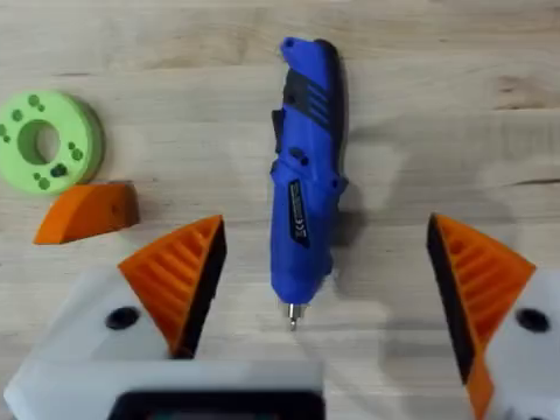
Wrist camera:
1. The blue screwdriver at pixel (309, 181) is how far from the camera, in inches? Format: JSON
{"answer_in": 12.5}
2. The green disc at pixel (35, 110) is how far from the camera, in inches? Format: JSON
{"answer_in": 13.8}
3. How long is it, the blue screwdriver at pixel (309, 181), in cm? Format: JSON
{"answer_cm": 19.6}
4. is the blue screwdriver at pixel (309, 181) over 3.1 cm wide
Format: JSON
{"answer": true}
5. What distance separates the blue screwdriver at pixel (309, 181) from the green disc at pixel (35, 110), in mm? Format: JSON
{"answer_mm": 237}
